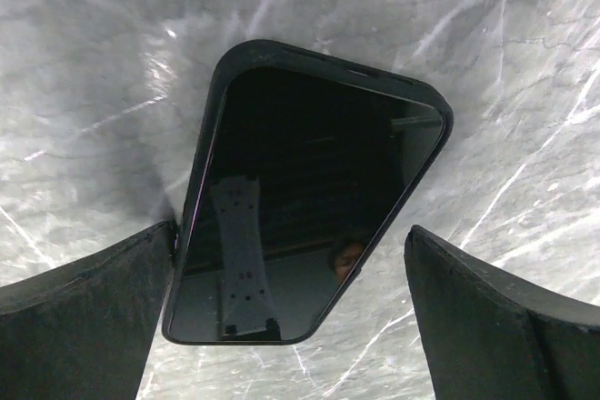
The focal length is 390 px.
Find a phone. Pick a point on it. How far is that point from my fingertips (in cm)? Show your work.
Where the fingertips would meet: pixel (289, 230), depth ≈ 14.9 cm
Phone: pixel (312, 182), depth ≈ 13.3 cm
Forward = object depth − fingertip depth = 13.3 − 14.9 = -1.6 cm
Right of the fingertips ≈ 0.8 cm
Down from the fingertips ≈ -1.8 cm
Total distance = √(forward² + right² + down²) = √((-1.6)² + 0.8² + (-1.8)²) = 2.5 cm
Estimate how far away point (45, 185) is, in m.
0.129
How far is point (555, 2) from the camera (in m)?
0.112
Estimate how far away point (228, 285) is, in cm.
16.1
